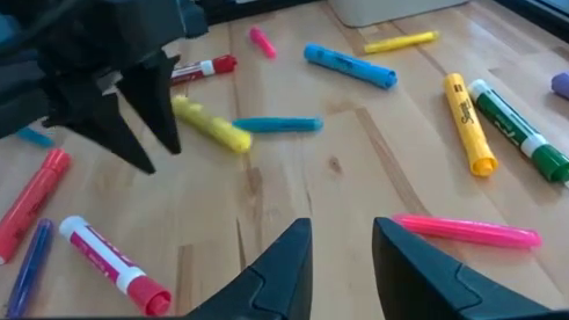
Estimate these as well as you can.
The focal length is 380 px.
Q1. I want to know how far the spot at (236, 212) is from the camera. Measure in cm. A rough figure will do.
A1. It's 29 centimetres away.

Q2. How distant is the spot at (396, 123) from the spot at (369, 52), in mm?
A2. Approximately 135 millimetres.

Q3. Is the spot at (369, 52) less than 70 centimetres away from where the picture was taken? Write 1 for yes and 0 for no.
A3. 1

